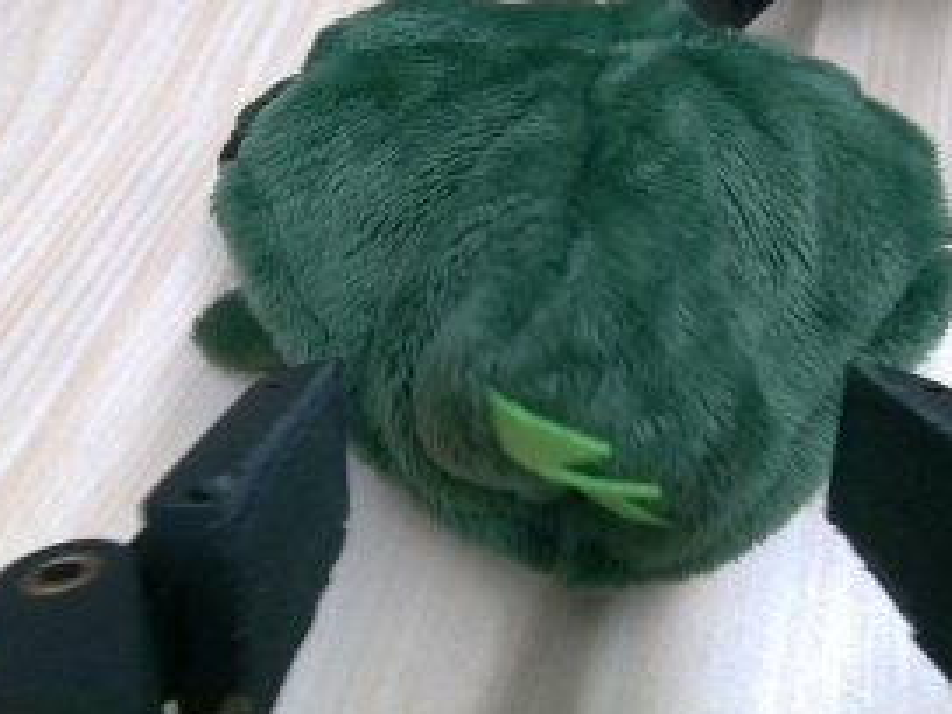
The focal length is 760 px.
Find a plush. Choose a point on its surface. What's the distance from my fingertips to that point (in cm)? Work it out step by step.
Where the fingertips would meet: pixel (590, 414), depth ≈ 11.4 cm
Plush: pixel (582, 215), depth ≈ 12.8 cm
Forward = object depth − fingertip depth = 12.8 − 11.4 = 1.4 cm
Right of the fingertips ≈ 0.0 cm
Down from the fingertips ≈ -3.3 cm
Straight-line distance = √(forward² + right² + down²) = √(1.4² + 0.0² + (-3.3)²) = 3.6 cm
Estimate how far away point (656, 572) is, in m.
0.15
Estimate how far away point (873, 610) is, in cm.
17.0
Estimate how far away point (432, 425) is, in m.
0.13
